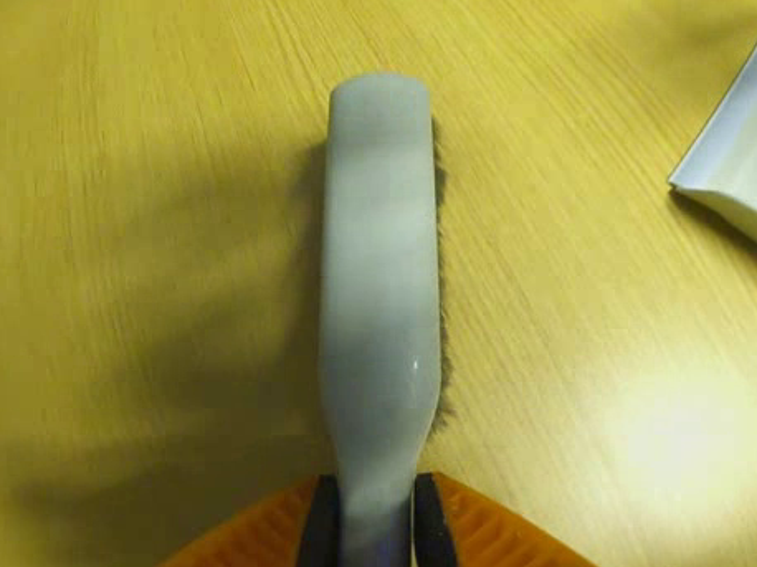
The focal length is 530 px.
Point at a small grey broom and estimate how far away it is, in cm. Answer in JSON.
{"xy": [380, 222], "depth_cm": 14.4}
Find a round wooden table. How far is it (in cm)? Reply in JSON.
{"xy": [99, 222], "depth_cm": 23.8}
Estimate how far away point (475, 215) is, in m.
0.210
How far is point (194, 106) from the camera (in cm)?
25.4
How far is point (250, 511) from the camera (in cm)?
11.8
